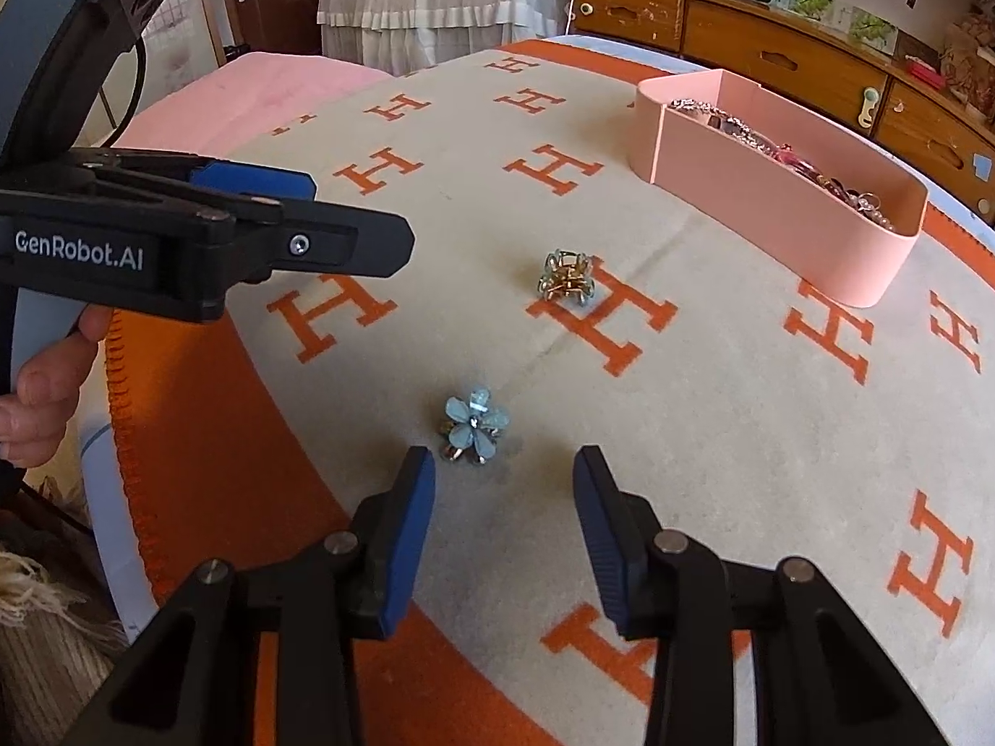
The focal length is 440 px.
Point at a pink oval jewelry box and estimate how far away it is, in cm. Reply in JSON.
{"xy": [777, 192], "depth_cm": 16.7}
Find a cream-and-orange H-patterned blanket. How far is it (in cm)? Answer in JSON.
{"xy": [719, 438], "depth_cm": 13.1}
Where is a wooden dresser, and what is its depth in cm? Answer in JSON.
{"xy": [792, 40], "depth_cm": 61.0}
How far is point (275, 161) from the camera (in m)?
0.282
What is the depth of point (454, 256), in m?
0.193
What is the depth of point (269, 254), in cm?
8.8
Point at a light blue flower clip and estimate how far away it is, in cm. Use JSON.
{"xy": [473, 427], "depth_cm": 12.6}
